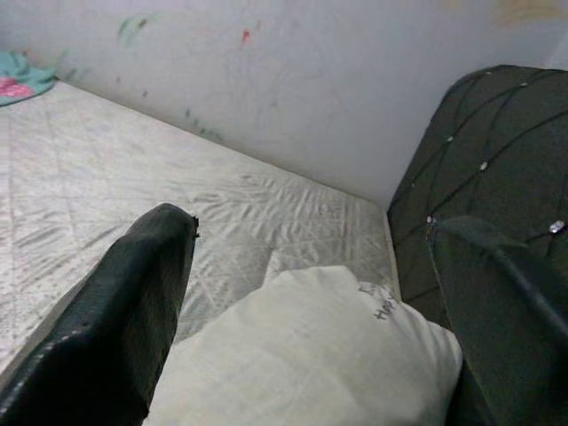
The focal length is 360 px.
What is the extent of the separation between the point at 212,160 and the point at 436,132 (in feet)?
2.21

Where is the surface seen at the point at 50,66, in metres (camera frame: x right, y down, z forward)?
(-0.881, -0.539, 1.368)

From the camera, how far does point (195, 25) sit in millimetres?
1204

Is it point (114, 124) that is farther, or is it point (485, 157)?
point (114, 124)

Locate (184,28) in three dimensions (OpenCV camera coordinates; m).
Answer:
(-0.334, -0.606, 1.216)

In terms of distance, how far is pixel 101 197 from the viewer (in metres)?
0.79

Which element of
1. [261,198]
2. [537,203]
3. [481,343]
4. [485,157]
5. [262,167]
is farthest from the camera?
[262,167]

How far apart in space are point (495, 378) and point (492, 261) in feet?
0.08

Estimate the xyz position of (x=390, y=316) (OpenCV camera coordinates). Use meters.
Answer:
(0.147, 0.148, 0.496)

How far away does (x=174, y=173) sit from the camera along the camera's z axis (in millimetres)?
995

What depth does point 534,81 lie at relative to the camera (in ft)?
2.20

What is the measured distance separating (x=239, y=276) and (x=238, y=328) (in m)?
0.29

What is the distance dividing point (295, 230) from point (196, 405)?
2.098 ft

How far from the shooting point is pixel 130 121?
1219 mm

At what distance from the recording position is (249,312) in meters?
0.47

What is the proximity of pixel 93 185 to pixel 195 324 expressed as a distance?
0.45 m

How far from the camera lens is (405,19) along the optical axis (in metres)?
1.05

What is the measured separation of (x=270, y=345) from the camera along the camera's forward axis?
1.287 feet

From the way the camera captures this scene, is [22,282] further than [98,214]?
No

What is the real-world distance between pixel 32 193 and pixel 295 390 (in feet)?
2.21

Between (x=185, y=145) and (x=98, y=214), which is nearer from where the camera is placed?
(x=98, y=214)

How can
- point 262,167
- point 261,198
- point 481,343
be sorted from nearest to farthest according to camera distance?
point 481,343 < point 261,198 < point 262,167

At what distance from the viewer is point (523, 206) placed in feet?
1.67
